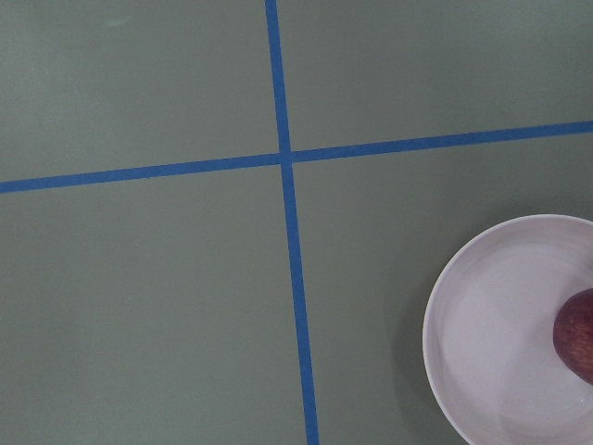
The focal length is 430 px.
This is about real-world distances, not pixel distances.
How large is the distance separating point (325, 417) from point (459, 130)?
0.891ft

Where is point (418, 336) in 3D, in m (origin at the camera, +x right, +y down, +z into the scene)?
(0.103, 0.094, 0.363)

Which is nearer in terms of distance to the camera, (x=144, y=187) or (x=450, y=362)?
(x=450, y=362)

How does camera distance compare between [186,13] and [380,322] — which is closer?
[380,322]

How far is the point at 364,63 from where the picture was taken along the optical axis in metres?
0.383

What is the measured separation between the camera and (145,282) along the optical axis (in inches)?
14.79

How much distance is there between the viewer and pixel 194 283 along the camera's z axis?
374 mm

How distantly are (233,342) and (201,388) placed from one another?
0.157ft

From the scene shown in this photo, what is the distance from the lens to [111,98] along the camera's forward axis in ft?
1.277

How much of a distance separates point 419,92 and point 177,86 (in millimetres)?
216

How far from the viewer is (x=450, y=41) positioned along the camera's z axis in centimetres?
38.2

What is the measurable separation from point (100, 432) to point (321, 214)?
0.267 metres

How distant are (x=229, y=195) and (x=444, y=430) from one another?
26.9 centimetres

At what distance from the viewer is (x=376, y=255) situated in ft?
1.213

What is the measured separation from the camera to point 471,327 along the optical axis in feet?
1.170

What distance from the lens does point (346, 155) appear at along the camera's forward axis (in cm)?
37.8

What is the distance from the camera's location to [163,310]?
1.225ft

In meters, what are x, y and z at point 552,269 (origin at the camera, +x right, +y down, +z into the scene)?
(0.213, 0.037, 0.357)

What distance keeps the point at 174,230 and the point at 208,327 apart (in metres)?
0.090

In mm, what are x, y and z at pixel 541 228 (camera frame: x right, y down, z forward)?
(197, 3, 346)
